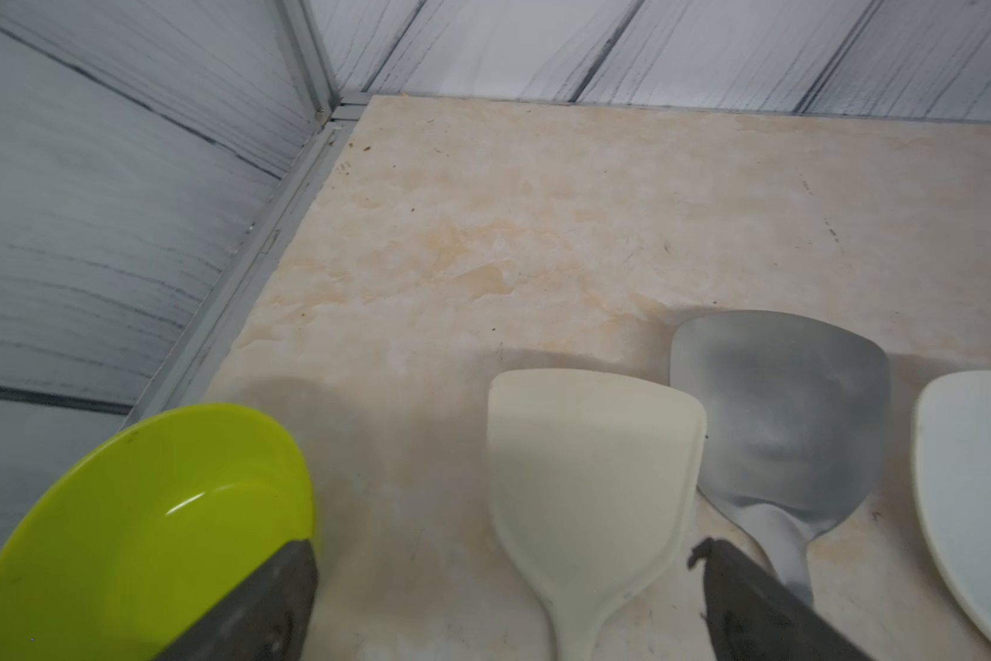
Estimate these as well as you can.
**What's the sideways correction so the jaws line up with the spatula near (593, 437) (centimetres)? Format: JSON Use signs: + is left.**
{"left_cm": -4.2}

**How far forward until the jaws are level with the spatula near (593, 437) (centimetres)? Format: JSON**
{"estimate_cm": 7.0}

